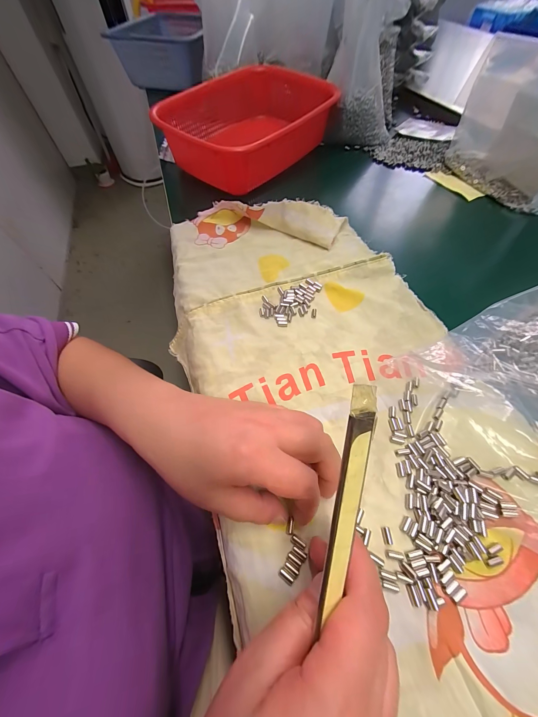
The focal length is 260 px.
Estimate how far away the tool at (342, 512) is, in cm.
11.7
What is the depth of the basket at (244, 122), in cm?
46.1
